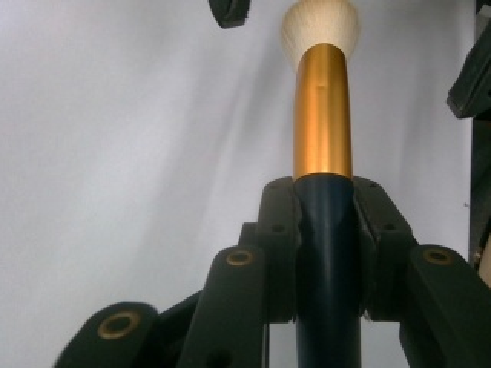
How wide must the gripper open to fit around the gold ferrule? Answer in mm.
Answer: The gold ferrule: about 15 mm.
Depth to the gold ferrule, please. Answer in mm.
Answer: 87 mm.
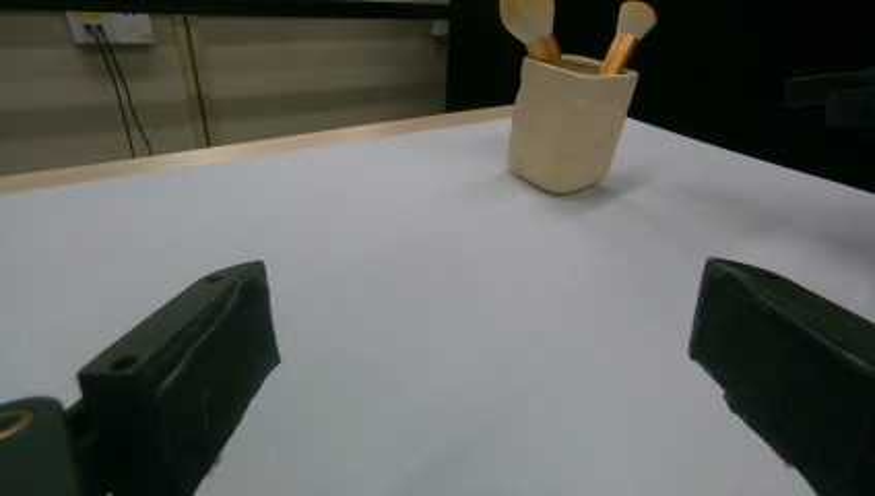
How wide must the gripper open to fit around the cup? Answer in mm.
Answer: The cup: about 97 mm.
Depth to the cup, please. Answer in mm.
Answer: 368 mm.
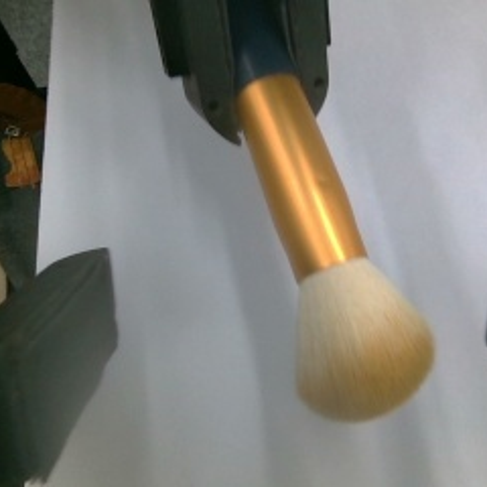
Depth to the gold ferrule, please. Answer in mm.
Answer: 94 mm.
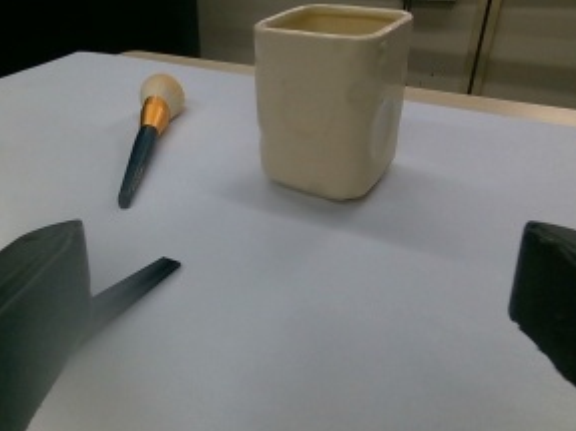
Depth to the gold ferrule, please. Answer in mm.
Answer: 394 mm.
